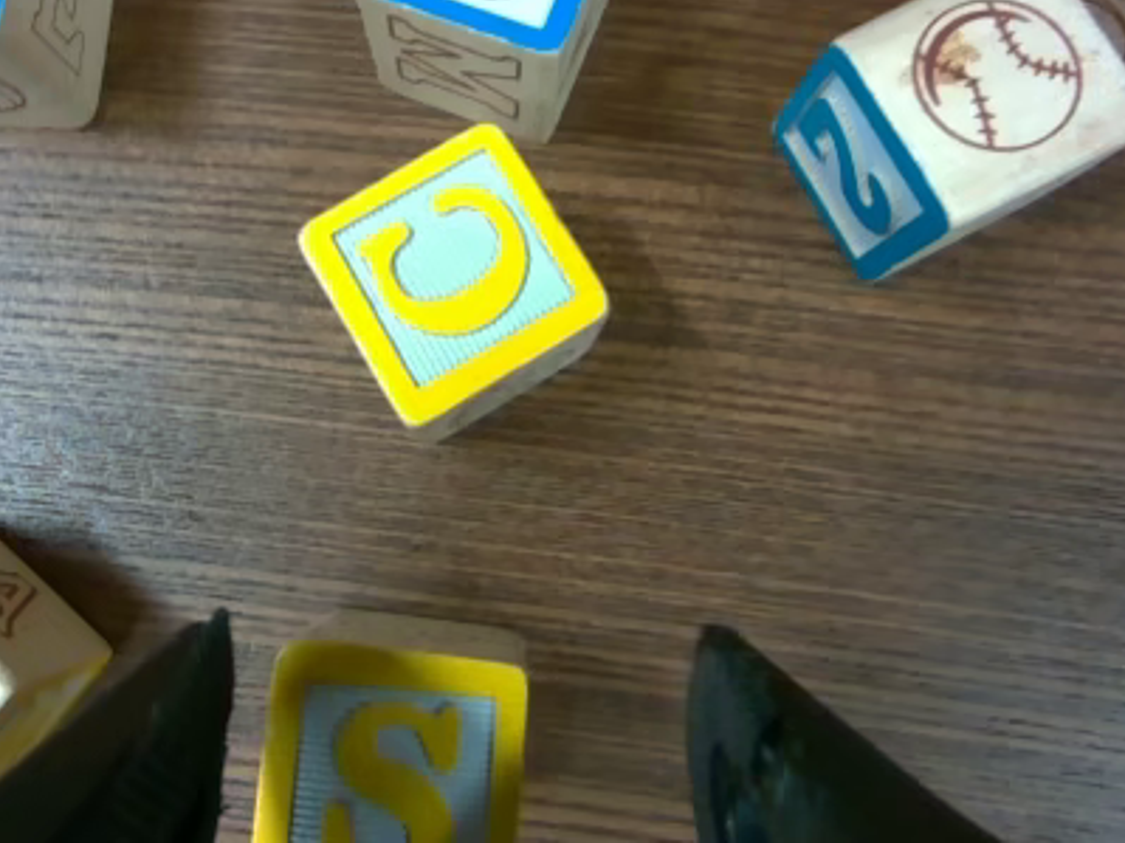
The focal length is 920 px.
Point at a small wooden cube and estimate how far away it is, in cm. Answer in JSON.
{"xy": [446, 260], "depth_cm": 11.3}
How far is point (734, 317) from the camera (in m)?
0.141
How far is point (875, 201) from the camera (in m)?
0.126
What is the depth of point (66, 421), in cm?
14.3
